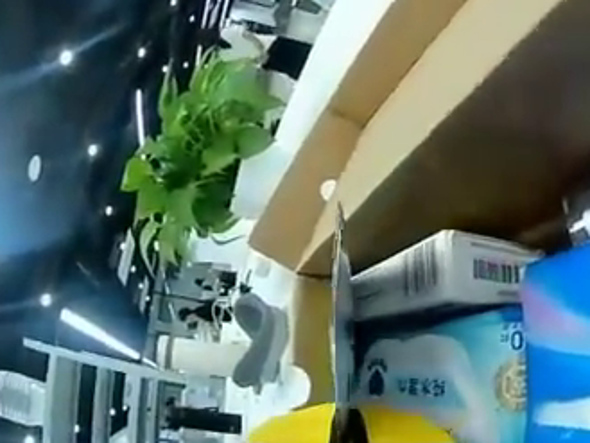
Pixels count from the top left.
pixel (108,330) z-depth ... 4.38 meters.
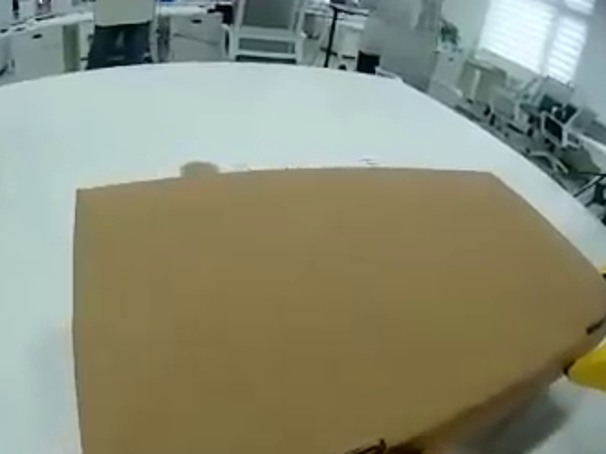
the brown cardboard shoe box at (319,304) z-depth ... 0.13 meters.
